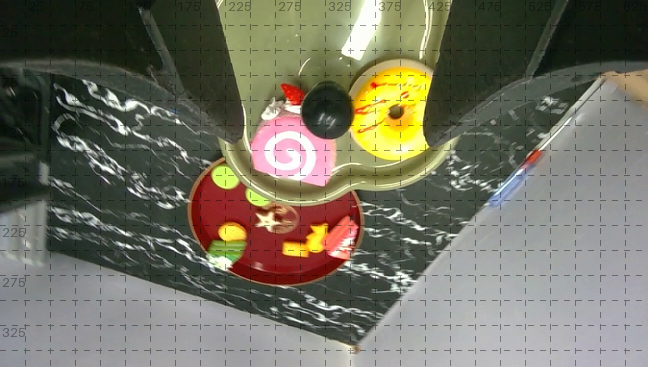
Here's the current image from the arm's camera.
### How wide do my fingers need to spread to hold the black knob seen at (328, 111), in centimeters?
Around 3.2 centimetres across.

